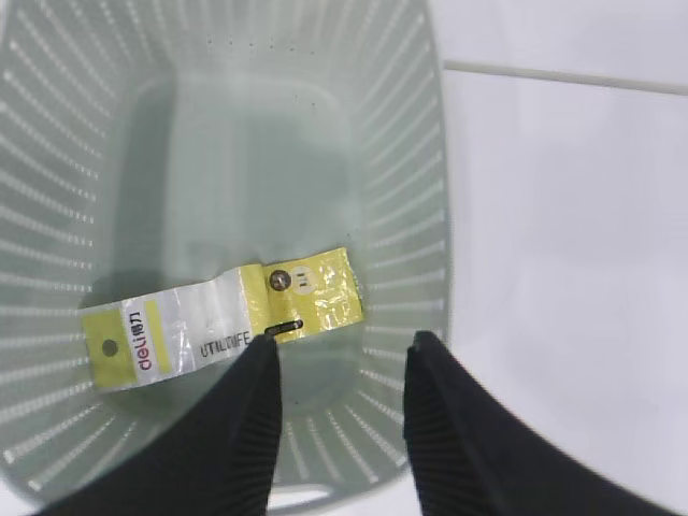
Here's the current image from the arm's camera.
**gripper axis vs the green basket located at [398, 129]: inside 0.9 inches?
(a) Yes
(b) No**
b

**gripper axis vs the waste paper located at [216, 316]: inside 1 inch?
(a) Yes
(b) No**
b

**How far ahead of your fingertips is the green basket located at [398, 129], counting only the way the gripper faces?
(a) 2.4 inches
(b) 4.9 inches
(c) 1.1 inches
(d) 0.6 inches**
b

